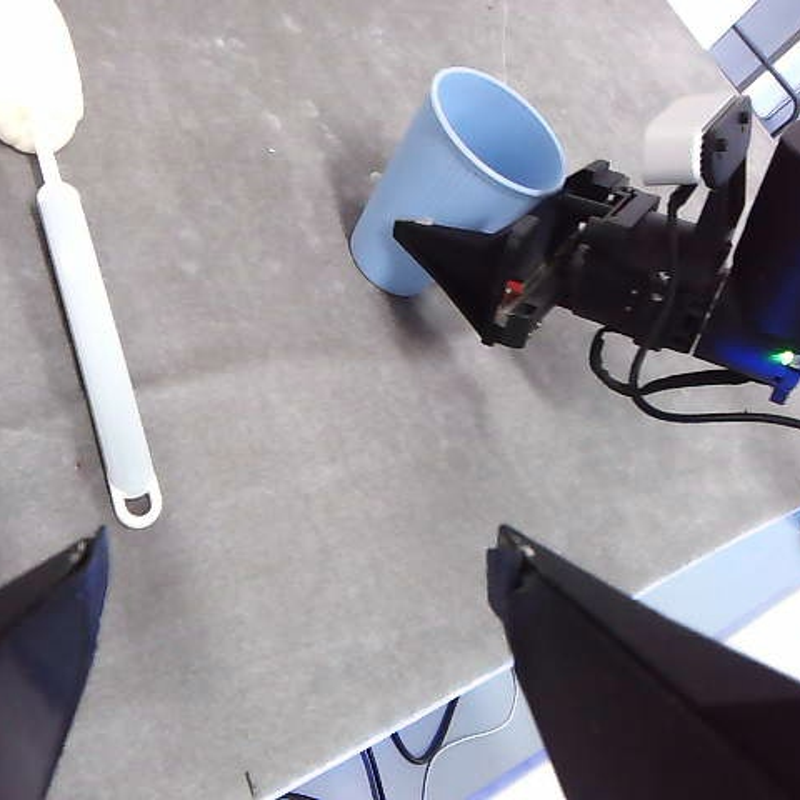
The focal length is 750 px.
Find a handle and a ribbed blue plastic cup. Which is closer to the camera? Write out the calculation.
Handle: pixel (100, 357), depth ≈ 32.8 cm
Ribbed blue plastic cup: pixel (439, 167), depth ≈ 36.3 cm
Comparison: 32.8 < 36.3
Closer: handle
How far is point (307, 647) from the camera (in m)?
0.318
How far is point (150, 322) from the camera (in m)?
0.362
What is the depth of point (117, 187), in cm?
39.6
